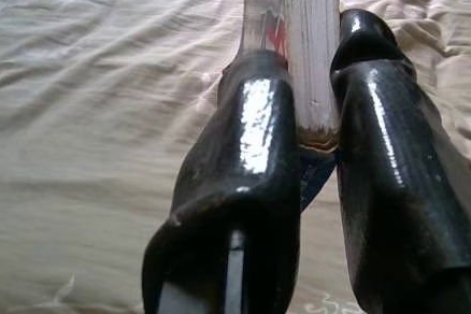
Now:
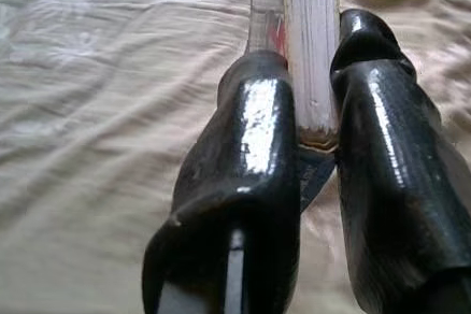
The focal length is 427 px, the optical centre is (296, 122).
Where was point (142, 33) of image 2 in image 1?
out of view
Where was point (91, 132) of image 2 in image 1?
[93, 53]
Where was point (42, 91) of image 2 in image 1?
[47, 26]
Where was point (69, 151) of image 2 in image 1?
[74, 68]
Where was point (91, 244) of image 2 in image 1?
[99, 133]
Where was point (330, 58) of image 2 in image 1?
moved
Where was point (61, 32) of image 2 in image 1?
out of view
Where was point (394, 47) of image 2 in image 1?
on the gripper
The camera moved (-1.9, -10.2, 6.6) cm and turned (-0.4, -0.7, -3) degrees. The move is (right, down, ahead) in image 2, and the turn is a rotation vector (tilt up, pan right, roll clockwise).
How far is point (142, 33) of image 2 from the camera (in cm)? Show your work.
Same point in image 1: out of view, so can't triangulate
Depth by eye ≈ 51.2 cm
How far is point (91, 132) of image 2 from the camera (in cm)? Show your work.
Same point in image 1: (93, 53)
Lens distortion: small
Without the rotation = (93, 53) rotated by (0.4, 0.7, 3) degrees = (103, 40)
Shift in y = 40 - 132 = -92 px
Pixels from centre = 40 - 122 = -82 px
Depth = (focal length * move down - pixels from centre * move ahead) / shift = (427 * (-10.2) - (-82) * 6.6) / (-92) = (-4355.4 - (-541.2)) / (-92) = -3814.2 / (-92) = 41.5 cm
